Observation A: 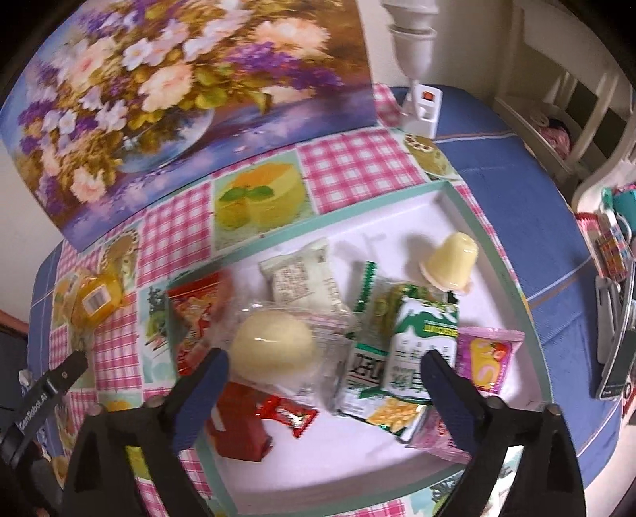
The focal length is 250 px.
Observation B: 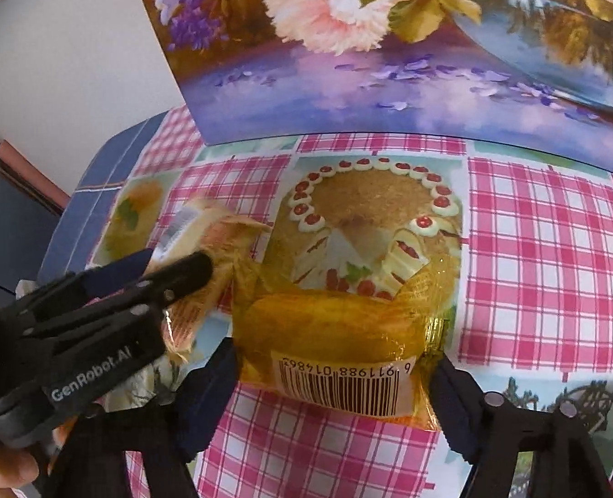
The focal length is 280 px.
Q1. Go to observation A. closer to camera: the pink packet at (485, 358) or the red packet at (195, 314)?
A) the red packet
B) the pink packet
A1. B

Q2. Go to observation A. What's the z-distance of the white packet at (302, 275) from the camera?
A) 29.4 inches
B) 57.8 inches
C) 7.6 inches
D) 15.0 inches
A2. C

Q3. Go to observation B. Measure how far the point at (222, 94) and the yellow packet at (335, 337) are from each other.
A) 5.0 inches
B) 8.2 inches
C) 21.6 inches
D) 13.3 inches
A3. B

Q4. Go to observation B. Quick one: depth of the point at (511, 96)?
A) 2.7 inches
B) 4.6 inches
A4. B

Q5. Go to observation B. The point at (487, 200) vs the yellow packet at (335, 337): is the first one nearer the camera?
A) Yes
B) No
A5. B

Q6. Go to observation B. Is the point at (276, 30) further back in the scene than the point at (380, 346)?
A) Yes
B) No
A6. A

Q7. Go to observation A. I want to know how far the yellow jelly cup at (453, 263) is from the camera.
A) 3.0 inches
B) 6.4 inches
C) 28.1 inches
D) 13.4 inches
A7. B

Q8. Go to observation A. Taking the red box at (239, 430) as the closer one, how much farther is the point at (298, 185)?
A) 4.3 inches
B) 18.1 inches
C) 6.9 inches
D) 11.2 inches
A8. A

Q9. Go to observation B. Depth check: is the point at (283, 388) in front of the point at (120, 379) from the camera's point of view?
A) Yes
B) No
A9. B

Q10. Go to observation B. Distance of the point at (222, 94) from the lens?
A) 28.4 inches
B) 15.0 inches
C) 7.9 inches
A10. C

